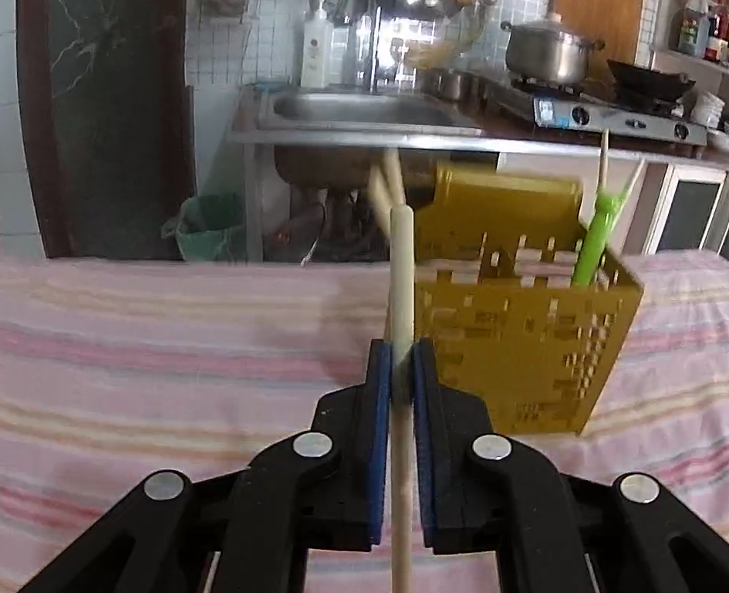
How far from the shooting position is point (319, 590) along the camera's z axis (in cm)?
22.0

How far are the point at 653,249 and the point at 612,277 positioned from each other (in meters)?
1.279

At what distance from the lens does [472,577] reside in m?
0.228

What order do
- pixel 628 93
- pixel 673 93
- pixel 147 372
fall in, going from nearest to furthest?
pixel 147 372 → pixel 673 93 → pixel 628 93

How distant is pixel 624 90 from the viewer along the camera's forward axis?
1281 mm

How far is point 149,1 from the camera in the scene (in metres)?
1.163

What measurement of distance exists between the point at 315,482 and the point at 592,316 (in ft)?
0.774

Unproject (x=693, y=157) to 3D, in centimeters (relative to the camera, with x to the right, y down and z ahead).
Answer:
(102.8, -40.9, 118.3)

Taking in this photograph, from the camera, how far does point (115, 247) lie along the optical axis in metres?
1.624

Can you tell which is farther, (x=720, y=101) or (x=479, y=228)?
(x=720, y=101)

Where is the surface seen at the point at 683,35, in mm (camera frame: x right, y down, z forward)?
(1250, -994, 1351)

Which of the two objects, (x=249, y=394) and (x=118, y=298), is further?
(x=118, y=298)

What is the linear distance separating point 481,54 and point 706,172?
0.850 m

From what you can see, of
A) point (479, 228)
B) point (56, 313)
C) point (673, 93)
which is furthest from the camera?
point (673, 93)

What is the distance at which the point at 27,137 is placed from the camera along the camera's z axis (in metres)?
1.303

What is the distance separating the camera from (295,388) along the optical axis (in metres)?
0.345

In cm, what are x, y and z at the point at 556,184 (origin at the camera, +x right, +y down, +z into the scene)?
(13.1, -7.4, 30.1)

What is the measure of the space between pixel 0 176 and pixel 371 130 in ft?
4.663

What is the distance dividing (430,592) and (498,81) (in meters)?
1.338

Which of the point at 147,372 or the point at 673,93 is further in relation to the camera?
the point at 673,93

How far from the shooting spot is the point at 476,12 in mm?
1307

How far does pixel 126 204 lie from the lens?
1.535 m

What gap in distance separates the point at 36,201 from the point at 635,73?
212.3 centimetres
